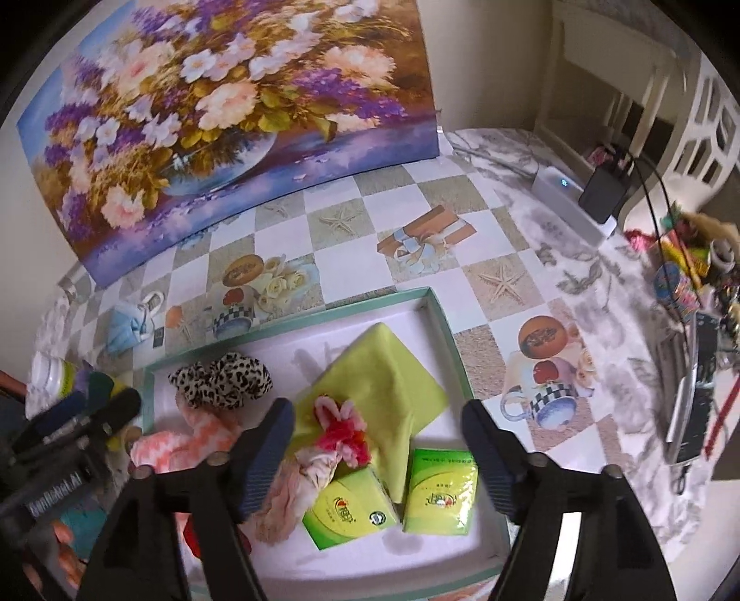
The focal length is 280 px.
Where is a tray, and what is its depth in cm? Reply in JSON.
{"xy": [389, 564], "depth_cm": 16.1}
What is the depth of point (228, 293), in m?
0.274
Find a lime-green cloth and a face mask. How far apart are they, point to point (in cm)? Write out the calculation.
Lime-green cloth: pixel (391, 389), depth ~ 19.9 cm
Face mask: pixel (132, 324), depth ~ 24.4 cm
Difference across the image ~ 30.1 cm
Depth difference = 24.4 - 19.9 = 4.5 cm
Straight-line distance = sqrt(difference across the image**2 + depth difference**2) = sqrt(30.1**2 + 4.5**2) = 30.4 cm
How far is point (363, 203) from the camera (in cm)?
30.0
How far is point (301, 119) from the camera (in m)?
0.256
